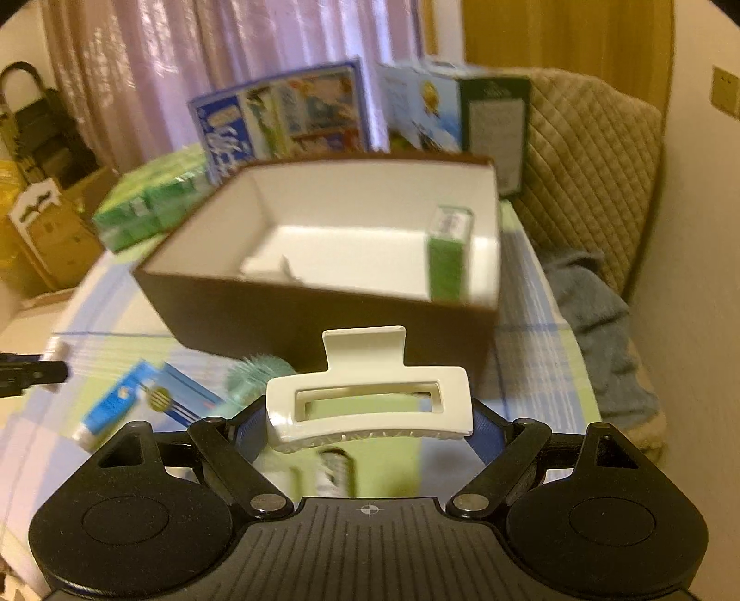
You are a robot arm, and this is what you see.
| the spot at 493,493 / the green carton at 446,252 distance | 212 mm. |
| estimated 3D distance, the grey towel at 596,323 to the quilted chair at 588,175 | 302 mm. |
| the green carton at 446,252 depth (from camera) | 251 mm. |
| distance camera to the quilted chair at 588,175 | 560 mm. |
